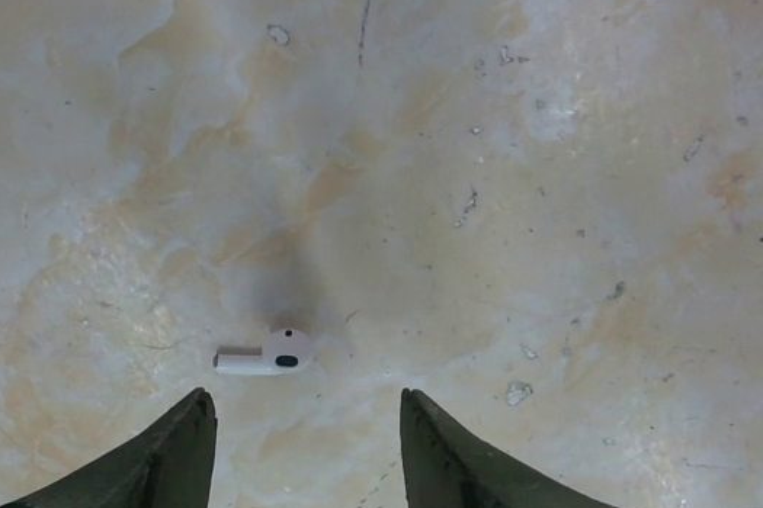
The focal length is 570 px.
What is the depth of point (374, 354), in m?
0.181
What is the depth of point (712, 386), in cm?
18.2
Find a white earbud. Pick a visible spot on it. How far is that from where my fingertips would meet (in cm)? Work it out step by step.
Where the fingertips would meet: at (309, 405), depth ≈ 14.9 cm
White earbud: at (287, 351), depth ≈ 17.1 cm
Ahead = object depth - fingertip depth = 17.1 - 14.9 = 2.2 cm
Right of the fingertips ≈ -0.6 cm
Down from the fingertips ≈ -1.3 cm
Straight-line distance = √(ahead² + right² + down²) = √(2.2² + (-0.6)² + (-1.3)²) = 2.6 cm
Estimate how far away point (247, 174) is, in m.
0.158
